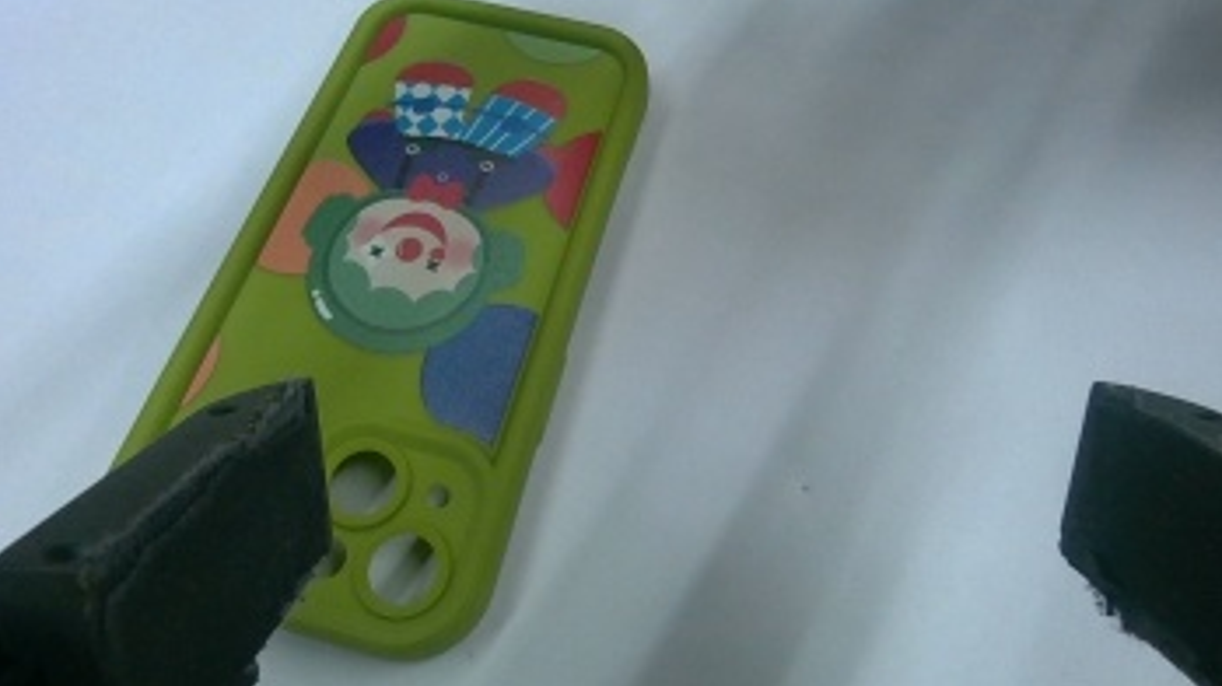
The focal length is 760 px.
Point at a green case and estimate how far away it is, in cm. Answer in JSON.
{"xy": [397, 288], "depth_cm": 16.0}
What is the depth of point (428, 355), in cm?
15.4
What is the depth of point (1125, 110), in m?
0.195
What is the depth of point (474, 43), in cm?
18.8
